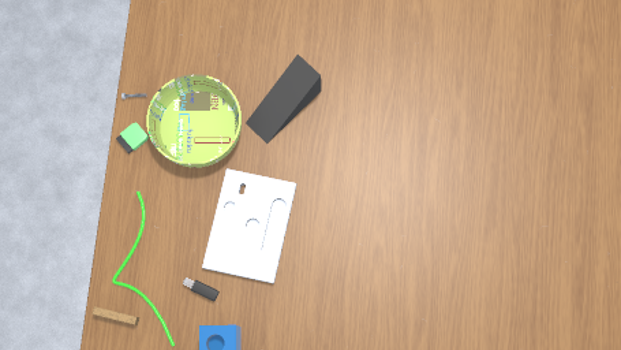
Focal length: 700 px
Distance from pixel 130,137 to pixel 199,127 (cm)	11 cm
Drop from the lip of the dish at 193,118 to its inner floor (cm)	4 cm
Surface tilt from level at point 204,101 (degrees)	0°
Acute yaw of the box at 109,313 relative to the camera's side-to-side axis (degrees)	14°
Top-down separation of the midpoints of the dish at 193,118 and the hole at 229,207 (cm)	14 cm
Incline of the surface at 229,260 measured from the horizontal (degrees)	0°
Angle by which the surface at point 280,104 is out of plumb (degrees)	62°
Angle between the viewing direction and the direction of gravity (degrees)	15°
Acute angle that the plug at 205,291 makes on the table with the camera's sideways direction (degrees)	26°
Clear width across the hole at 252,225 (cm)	2 cm
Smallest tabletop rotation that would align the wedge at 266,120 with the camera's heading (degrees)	49°
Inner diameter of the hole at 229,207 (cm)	2 cm
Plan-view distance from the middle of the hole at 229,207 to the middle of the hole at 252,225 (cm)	4 cm
